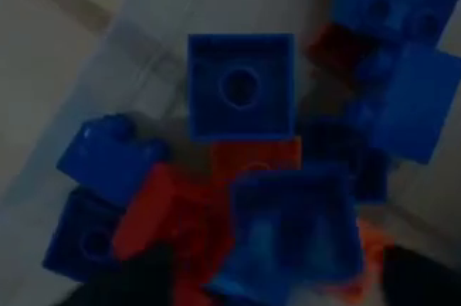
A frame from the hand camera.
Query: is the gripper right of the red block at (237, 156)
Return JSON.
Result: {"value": true}
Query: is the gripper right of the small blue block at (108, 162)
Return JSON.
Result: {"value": true}
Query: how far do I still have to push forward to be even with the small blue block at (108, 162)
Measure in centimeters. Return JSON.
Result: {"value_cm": 5}
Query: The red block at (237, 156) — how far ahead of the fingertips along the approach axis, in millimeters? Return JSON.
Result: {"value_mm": 52}
